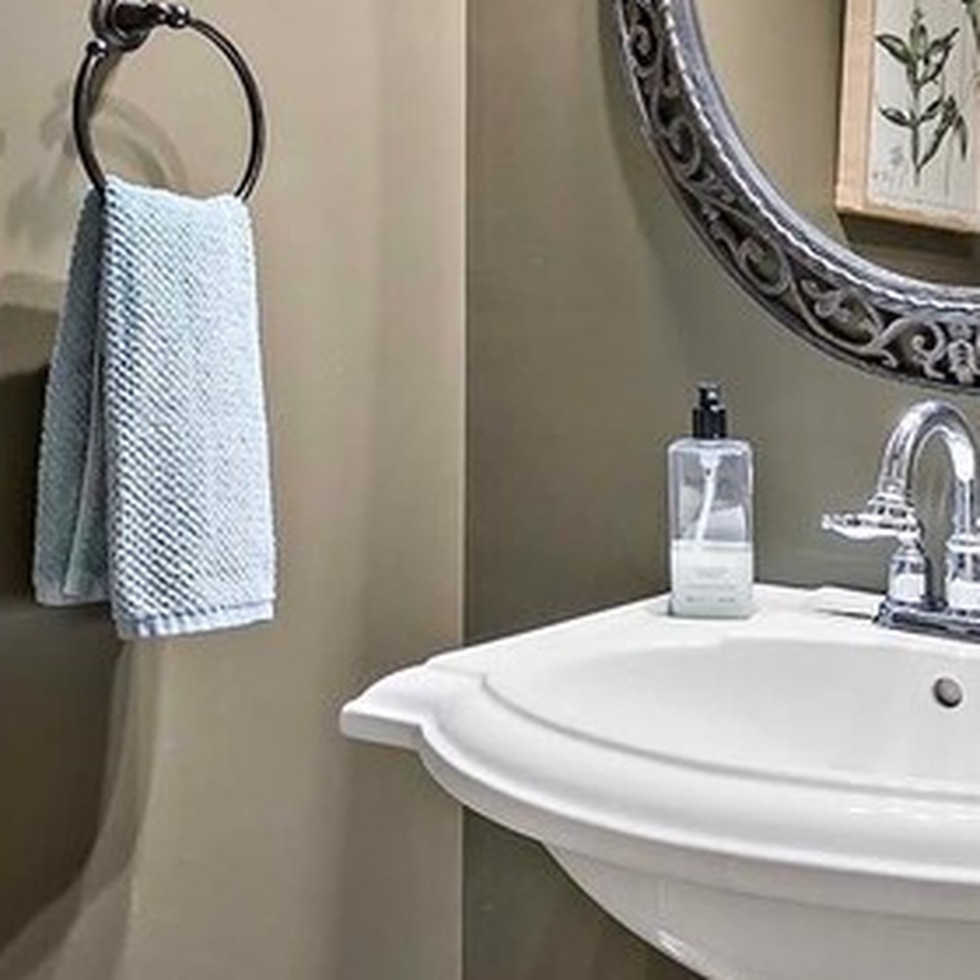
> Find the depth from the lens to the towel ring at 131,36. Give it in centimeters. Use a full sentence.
The depth of the towel ring at 131,36 is 140.1 centimeters.
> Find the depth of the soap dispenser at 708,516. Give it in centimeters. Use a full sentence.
The depth of the soap dispenser at 708,516 is 146.4 centimeters.
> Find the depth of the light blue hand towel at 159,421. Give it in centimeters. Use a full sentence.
The depth of the light blue hand towel at 159,421 is 134.6 centimeters.
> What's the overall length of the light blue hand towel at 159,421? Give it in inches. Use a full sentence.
End to end, the light blue hand towel at 159,421 spans about 11.5 inches.
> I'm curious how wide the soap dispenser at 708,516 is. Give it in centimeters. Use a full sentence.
The width of the soap dispenser at 708,516 is 6.1 centimeters.
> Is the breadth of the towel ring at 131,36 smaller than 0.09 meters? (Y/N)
N
